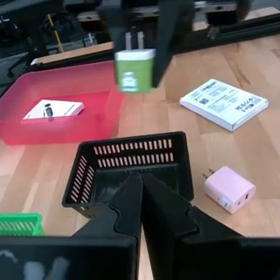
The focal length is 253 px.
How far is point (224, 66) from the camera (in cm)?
53.9
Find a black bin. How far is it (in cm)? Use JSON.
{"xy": [126, 148], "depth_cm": 37.0}
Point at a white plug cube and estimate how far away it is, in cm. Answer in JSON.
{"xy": [134, 68], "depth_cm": 23.7}
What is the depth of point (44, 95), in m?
0.618
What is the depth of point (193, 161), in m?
0.371
